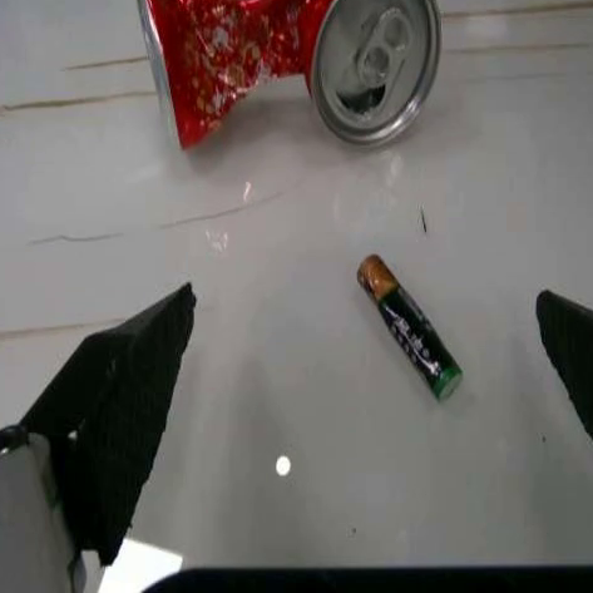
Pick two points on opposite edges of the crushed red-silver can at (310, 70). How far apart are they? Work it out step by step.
Physical size ≈ 12.1 cm
Opposite edges: (152, 70), (436, 70)
Size in pixels = 436 − 152 = 284 px
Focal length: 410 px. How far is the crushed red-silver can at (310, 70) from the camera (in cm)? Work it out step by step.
Distance = focal length × physical size ÷ size in pixels = 410 × 12.1 ÷ 284 = 17.5 cm
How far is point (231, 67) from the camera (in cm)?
17.5
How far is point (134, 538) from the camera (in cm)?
12.1
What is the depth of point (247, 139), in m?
0.202
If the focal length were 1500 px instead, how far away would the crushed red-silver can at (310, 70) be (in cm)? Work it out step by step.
Distance = focal length × physical size ÷ size in pixels = 1500 × 12.1 ÷ 284 = 63.9 cm
